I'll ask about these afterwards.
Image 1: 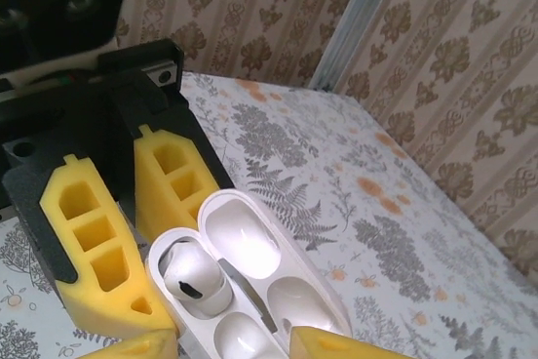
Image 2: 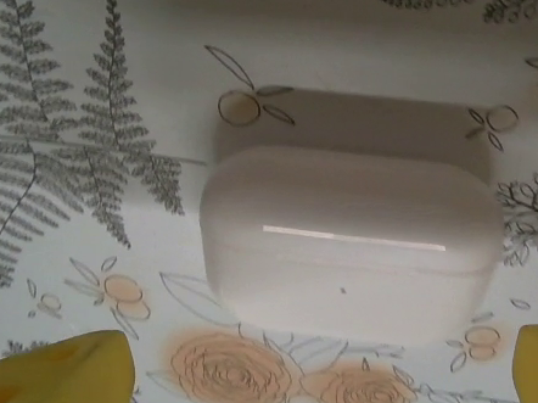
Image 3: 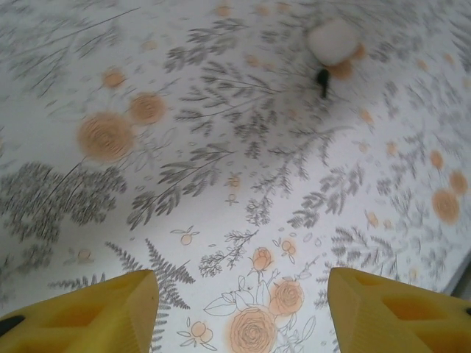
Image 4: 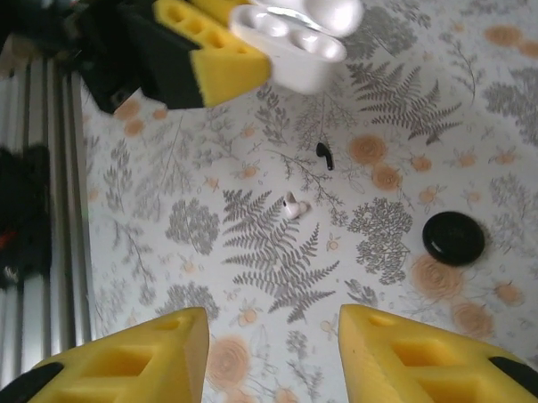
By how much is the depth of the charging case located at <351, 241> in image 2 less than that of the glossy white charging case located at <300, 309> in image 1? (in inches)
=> 1.0
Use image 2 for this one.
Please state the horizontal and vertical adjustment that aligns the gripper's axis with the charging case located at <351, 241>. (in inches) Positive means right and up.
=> [0.2, 1.0]
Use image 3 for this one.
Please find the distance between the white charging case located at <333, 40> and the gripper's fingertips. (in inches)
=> 11.8
